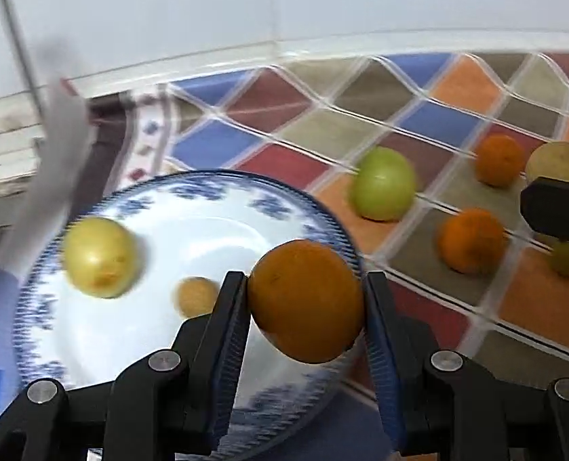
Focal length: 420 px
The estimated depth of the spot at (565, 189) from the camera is 11.1 centimetres.
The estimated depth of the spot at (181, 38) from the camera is 37.2 centimetres.
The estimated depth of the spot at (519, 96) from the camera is 40.3 centimetres.
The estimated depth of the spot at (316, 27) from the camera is 38.6 centimetres.
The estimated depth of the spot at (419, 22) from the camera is 39.4 centimetres.
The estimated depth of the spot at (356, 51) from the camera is 40.0 centimetres.
